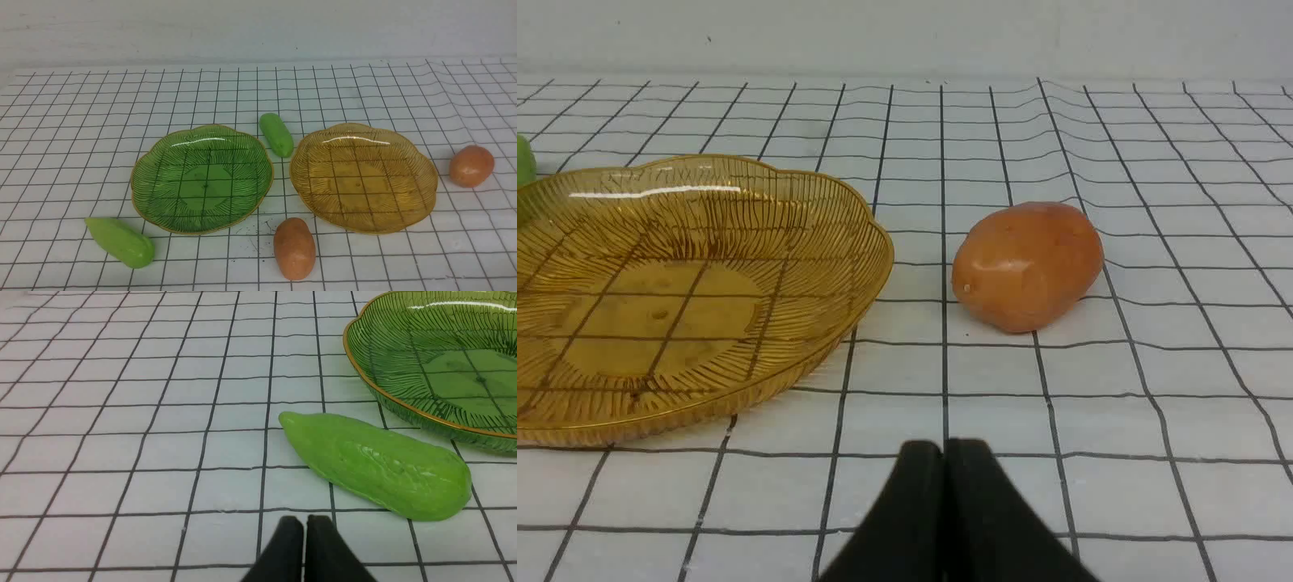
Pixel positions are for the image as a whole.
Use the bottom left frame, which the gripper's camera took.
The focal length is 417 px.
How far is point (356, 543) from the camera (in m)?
0.253
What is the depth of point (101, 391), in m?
0.373
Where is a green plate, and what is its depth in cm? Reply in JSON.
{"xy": [368, 354], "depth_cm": 39.1}
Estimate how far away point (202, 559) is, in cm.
24.6
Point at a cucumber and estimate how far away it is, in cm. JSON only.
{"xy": [378, 467], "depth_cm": 24.9}
